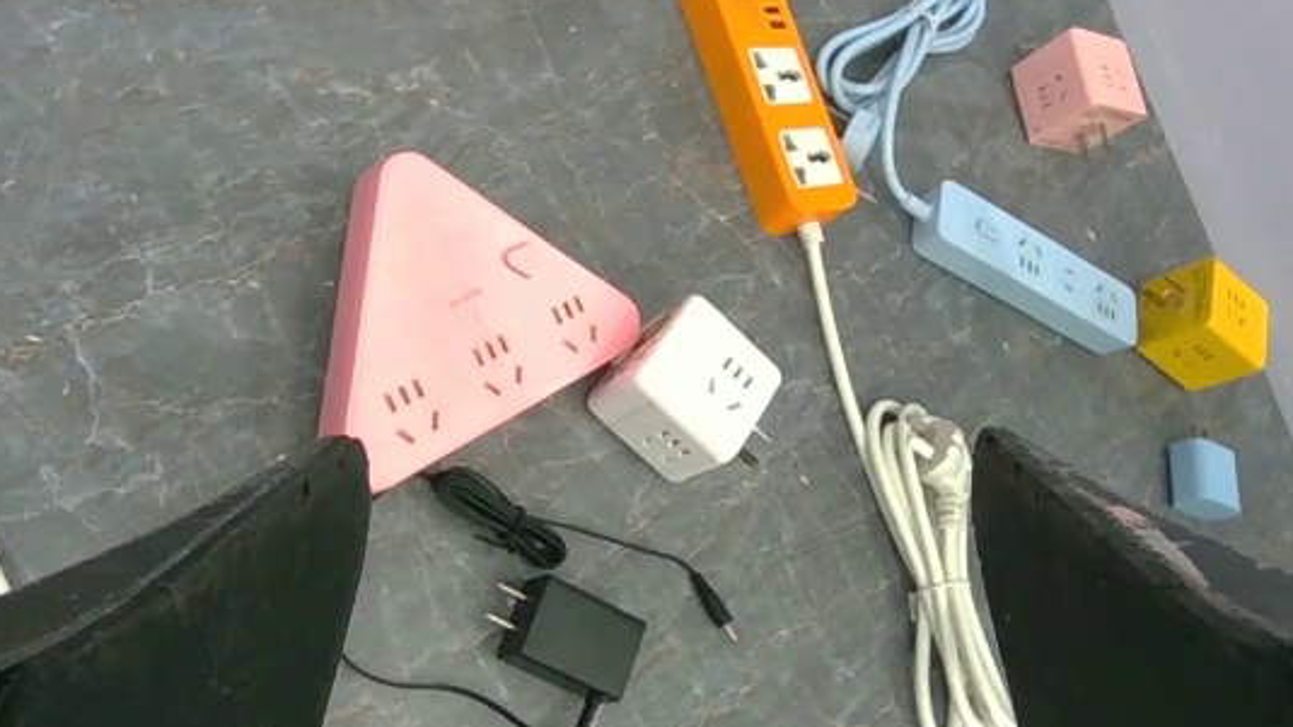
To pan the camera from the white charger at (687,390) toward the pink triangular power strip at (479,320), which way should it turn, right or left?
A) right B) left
B) left
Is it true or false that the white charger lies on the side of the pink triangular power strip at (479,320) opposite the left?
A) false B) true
B) true
